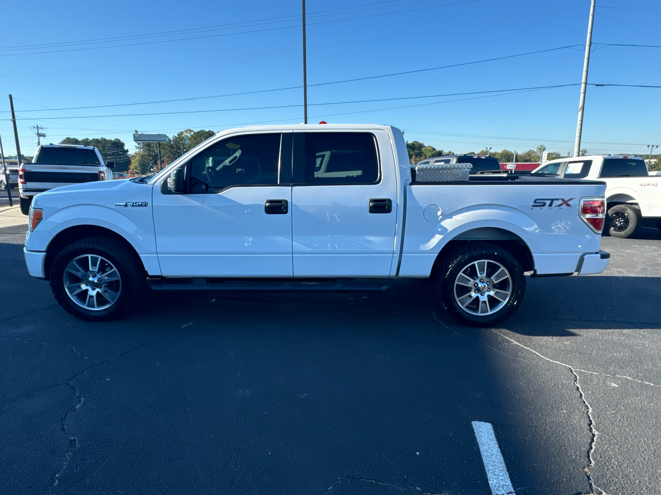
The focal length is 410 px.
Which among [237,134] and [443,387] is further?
[237,134]

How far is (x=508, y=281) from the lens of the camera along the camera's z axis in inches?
164

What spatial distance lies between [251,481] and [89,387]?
1691 millimetres

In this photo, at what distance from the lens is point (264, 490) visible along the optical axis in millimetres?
2135

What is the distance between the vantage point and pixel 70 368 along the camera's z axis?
339 cm

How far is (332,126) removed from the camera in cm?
418

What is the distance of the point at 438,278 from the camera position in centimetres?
424

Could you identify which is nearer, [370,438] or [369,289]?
[370,438]

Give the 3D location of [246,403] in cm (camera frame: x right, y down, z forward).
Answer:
(-61, 112, 290)

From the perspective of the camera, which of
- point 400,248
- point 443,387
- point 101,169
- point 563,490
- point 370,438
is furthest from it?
point 101,169

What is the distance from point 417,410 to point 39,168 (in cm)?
1237

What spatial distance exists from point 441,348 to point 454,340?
24 centimetres

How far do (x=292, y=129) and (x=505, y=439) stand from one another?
326 cm

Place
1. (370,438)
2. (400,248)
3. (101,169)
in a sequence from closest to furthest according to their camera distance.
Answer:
1. (370,438)
2. (400,248)
3. (101,169)

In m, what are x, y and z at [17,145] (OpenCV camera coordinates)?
(-30.74, -10.06, 39.88)

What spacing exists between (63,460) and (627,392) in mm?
3871

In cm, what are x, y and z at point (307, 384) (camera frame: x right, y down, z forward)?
(-18, 107, 316)

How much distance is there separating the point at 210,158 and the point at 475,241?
2853 millimetres

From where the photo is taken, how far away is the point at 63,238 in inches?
170

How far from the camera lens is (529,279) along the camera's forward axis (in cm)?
634

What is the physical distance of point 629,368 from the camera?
11.3 ft

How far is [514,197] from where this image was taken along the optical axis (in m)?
3.96
